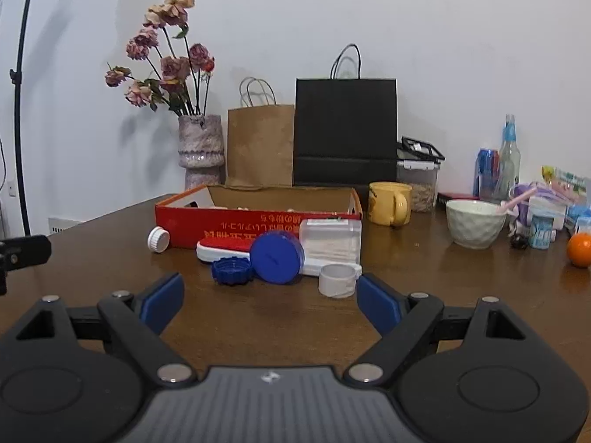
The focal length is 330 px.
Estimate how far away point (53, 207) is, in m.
1.269
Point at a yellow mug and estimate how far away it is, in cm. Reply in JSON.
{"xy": [388, 199], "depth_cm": 62.9}
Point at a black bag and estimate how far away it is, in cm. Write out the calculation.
Location: (345, 138)
Opposite edges: (294, 123), (396, 127)
Size in the image = √((396 − 294)² + (127 − 123)²) = 102 px
Real size ≈ 24.9 cm
Depth = focal length × real size ÷ size in the image = 330 × 24.9 ÷ 102 = 80.6 cm
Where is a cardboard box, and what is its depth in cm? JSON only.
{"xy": [206, 211], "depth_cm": 49.1}
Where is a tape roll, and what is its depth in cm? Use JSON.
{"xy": [337, 278], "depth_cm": 35.1}
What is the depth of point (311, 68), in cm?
85.4
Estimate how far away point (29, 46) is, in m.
1.165
